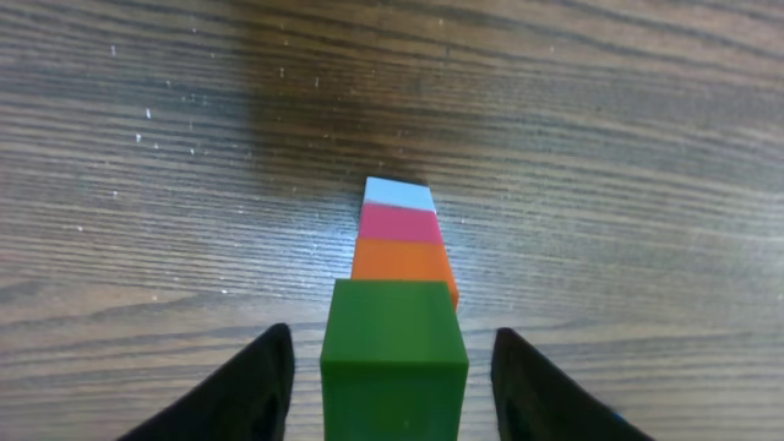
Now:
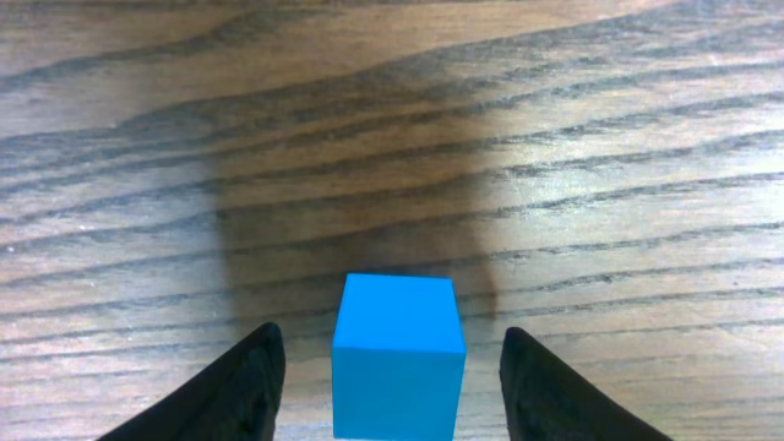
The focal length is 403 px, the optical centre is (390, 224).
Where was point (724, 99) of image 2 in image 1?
[748, 362]
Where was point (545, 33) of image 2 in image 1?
[688, 336]
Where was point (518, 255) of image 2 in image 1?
[652, 406]
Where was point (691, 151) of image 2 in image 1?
[732, 377]
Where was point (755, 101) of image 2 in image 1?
[760, 363]
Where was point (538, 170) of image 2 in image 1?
[670, 378]
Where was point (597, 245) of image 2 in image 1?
[686, 406]
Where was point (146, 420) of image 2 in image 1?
on the gripper
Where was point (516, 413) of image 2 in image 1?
on the gripper
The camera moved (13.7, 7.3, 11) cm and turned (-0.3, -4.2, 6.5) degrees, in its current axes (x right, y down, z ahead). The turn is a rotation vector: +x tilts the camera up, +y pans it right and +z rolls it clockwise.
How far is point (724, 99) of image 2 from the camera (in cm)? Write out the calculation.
Match in image 1: (748, 362)
Lens distortion: small
With the camera's turn undone = (748, 362) rotated by (0.3, 4.2, -6.5) degrees = (819, 324)
Disparity in y = 324 − 99 = 225 px
Pixels from centre = 324 − 224 = 100 px
Depth = (focal length × move down − pixels from centre × move ahead) ÷ disparity = (403 × 7.3 − 100 × 11) ÷ 225 = (2941.9 − 1100) ÷ 225 = 1841.9 ÷ 225 = 8.2 cm
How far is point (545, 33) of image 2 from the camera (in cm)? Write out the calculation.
Match in image 1: (688, 336)
Lens distortion: small
With the camera's turn undone = (688, 336) rotated by (0.3, 4.2, -6.5) degrees = (748, 302)
Disparity in y = 302 − 33 = 269 px
Pixels from centre = 302 − 224 = 78 px
Depth = (focal length × move down − pixels from centre × move ahead) ÷ disparity = (403 × 7.3 − 78 × 11) ÷ 269 = (2941.9 − 858) ÷ 269 = 2083.9 ÷ 269 = 7.7 cm
